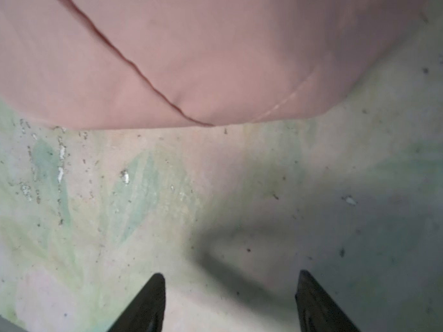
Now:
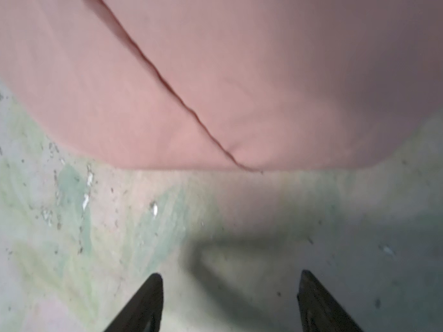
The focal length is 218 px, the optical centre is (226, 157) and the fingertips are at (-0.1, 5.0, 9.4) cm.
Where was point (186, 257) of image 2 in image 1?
[159, 220]
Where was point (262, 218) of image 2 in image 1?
[228, 178]
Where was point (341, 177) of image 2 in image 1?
[302, 131]
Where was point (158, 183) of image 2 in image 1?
[127, 151]
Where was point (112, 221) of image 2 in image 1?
[88, 192]
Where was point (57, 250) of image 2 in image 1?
[39, 223]
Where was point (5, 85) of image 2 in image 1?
out of view
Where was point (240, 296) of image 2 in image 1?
[212, 254]
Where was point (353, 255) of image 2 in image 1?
[317, 207]
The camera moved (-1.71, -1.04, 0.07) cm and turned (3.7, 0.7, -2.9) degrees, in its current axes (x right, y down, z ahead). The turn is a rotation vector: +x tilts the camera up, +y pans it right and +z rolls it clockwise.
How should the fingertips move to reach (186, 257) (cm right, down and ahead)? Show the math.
In image 1: (159, 220)
Lens distortion: small
Corrected for the turn = (159, 220) rotated by (-3.7, -0.7, 2.9) degrees = (151, 232)
Shift in x = 151 − 186 = -35 px
Pixels from centre = 151 − 226 = -75 px
Depth = (focal length × move right − pixels from centre × move ahead) ÷ shift = (218 × (-1.71) − (-75) × 0.07) ÷ (-35) = (-372.78 − (-5.25)) ÷ (-35) = -367.53 ÷ (-35) = 10.5 cm
Right of the camera ≈ -2.0 cm
Down from the camera ≈ 4.5 cm
From the fingertips = (right, down, depth) − fingertips = (-2.0, 4.5, 10.5) − (-0.1, 5.0, 9.4) = (-1.9, -0.5, 1.1) cm
Between the fingers? maybe
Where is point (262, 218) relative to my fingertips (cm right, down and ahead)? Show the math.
In image 1: (228, 178)
Lens distortion: small
Corrected for the turn = (228, 178) rotated by (-3.7, -0.7, 2.9) degrees = (224, 192)
Shift in x = 224 − 262 = -38 px
Pixels from centre = 224 − 226 = -2 px
Depth = (focal length × move right − pixels from centre × move ahead) ÷ shift = (218 × (-1.71) − (-2) × 0.07) ÷ (-38) = (-372.78 − (-0.14)) ÷ (-38) = -372.64 ÷ (-38) = 9.8 cm
Right of the camera = (x − centre x) × depth ÷ focal length = (262 − 226) × 9.8 ÷ 218 = 1.6 cm
Down from the camera = (y − centre y) × depth ÷ focal length = (218 − 157) × 9.8 ÷ 218 = 2.7 cm
From the fingertips = (right, down, depth) − fingertips = (1.6, 2.7, 9.8) − (-0.1, 5.0, 9.4) = (1.7, -2.3, 0.4) cm
Between the fingers? no
